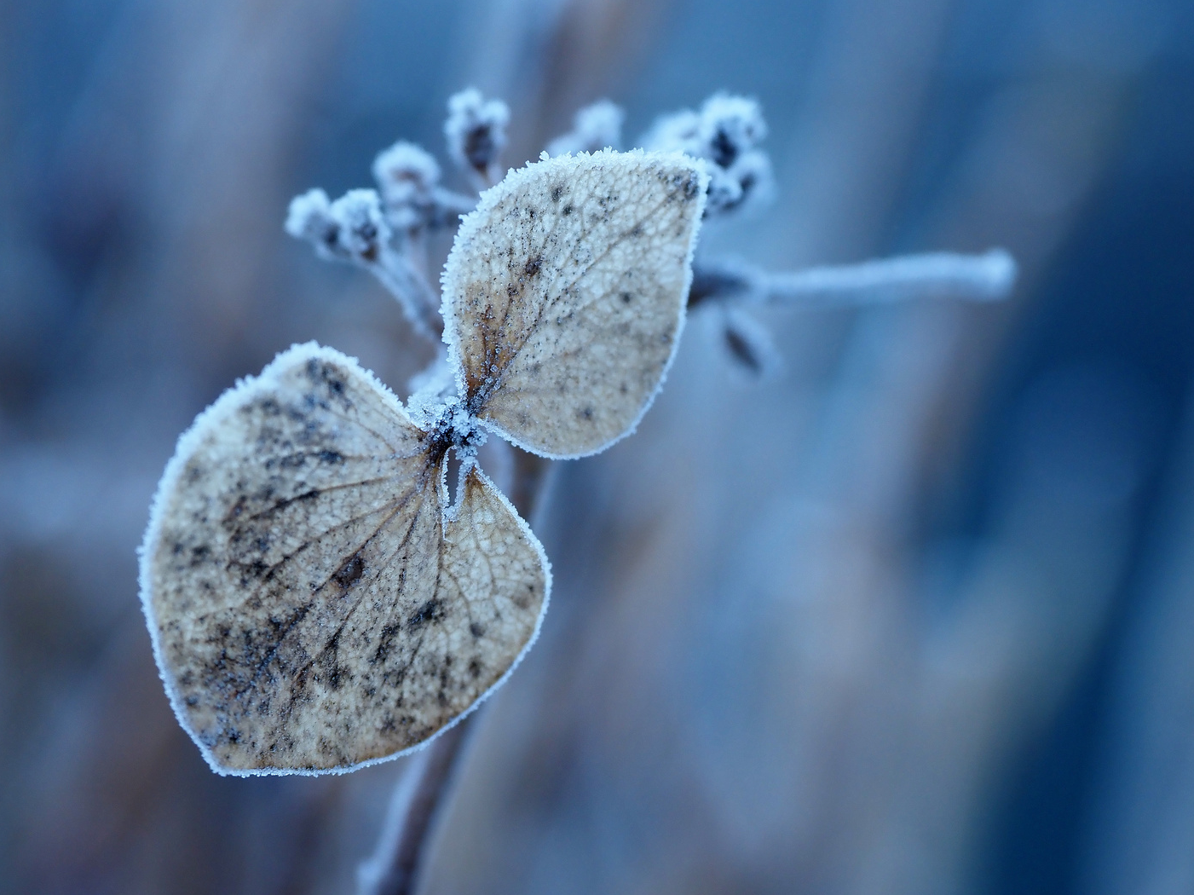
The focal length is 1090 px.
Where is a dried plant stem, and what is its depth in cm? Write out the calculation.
Location: (860, 280)
Opposite edges: (689, 291), (1015, 272)
Size in the image = √((1015 - 689)² + (291 - 272)²) = 327 px
Actual size ≈ 1.5 cm
Depth = focal length · actual size / size in the image = 1090 · 1.5 / 327 = 5.0 cm
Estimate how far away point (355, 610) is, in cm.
3.8
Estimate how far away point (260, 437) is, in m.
0.04
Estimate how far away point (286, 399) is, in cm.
3.7
